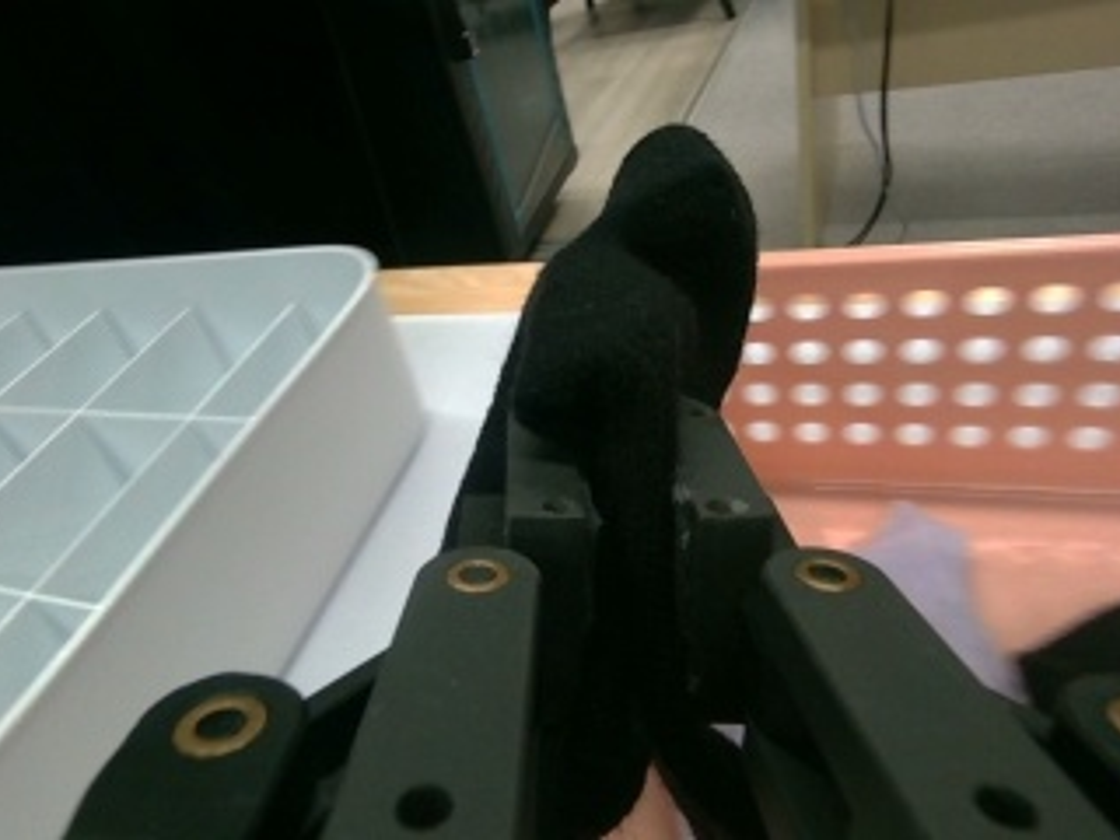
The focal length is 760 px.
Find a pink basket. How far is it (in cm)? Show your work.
Position in the image: (1030, 383)
Edge pixels: (1003, 243), (1026, 645)
Size in the image = sqrt((1026 - 1003)^2 + (645 - 243)^2) = 403 px
True size: about 10.4 cm
Depth = focal length * true size / size in the image = 760 * 10.4 / 403 = 19.6 cm
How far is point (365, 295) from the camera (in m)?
0.28
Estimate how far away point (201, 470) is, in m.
0.28
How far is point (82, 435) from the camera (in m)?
0.31
